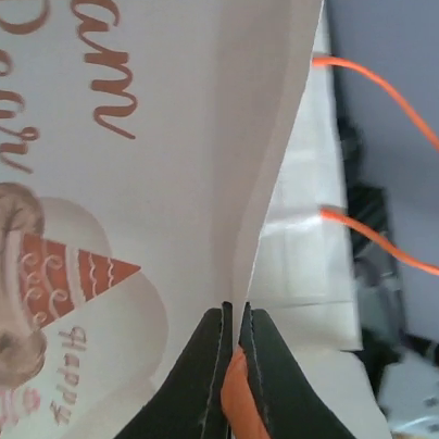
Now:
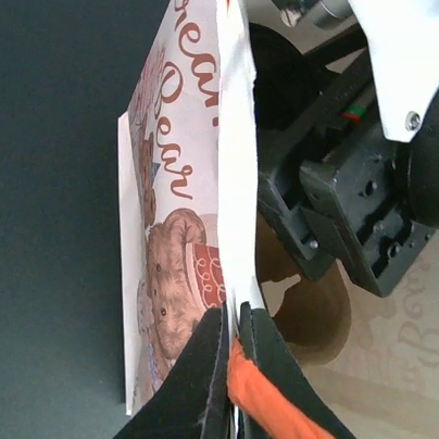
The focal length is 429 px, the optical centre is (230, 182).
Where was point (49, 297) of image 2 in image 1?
out of view
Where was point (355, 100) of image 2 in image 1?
moved
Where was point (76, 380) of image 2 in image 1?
out of view
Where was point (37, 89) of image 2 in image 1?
out of view
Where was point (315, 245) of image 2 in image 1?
moved
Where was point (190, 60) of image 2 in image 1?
moved
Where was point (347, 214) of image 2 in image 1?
out of view
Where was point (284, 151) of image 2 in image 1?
moved
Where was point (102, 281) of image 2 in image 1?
out of view
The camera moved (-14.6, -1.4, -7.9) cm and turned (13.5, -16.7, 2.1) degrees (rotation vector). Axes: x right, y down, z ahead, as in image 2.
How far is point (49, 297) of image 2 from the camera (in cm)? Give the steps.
In image 1: out of view, so can't triangulate
Depth by eye ≈ 28.2 cm
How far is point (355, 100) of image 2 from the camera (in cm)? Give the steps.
In image 1: it moved, so can't triangulate
Depth by eye ≈ 14.0 cm
